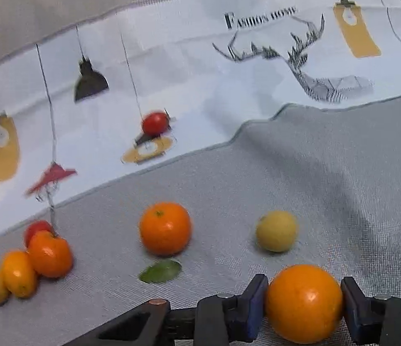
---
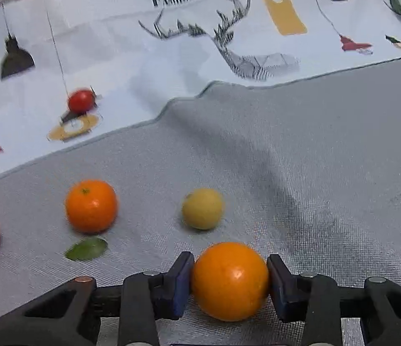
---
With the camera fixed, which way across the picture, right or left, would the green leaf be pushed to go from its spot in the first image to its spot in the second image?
Left

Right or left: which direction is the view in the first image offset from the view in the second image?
Left

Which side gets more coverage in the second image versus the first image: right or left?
Right

